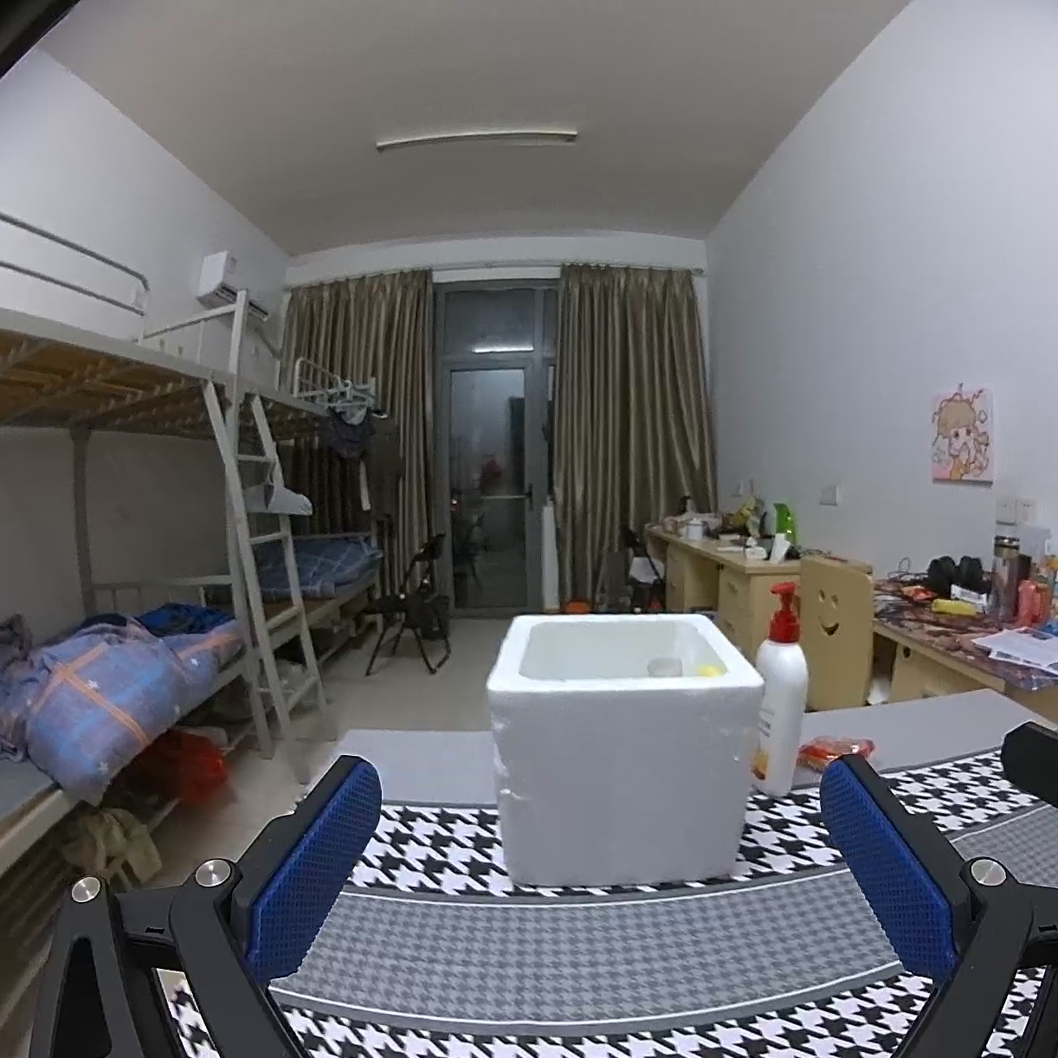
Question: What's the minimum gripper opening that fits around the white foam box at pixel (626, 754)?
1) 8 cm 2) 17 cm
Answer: 2) 17 cm

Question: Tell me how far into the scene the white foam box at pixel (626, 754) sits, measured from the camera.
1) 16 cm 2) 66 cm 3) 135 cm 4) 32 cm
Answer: 4) 32 cm

